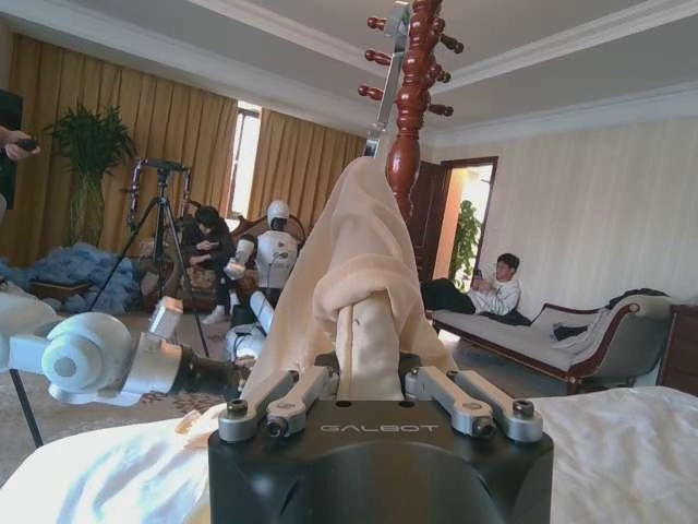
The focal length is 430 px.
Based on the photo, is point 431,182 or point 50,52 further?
point 431,182

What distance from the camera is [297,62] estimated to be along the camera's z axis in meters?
4.034

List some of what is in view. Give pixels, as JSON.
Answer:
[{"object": "clothes", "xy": [353, 252]}]

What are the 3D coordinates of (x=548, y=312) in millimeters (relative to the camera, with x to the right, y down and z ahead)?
(1879, 443, 3911)

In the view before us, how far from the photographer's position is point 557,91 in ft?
12.069

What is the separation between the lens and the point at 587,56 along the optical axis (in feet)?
9.899

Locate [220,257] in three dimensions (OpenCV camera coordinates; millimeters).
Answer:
(-1071, -66, 3719)

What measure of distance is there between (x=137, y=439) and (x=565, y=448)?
0.812 metres

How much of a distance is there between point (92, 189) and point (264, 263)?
7.087ft

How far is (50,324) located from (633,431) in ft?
4.066

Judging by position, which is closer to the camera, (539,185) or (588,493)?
(588,493)

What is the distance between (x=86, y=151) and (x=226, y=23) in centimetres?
167.0

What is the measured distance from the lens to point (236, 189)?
16.578 feet

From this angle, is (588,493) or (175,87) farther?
(175,87)

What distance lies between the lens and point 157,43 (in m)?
3.874

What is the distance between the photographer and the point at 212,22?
3430mm

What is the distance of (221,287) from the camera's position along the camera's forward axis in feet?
12.307

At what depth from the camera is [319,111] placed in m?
4.934
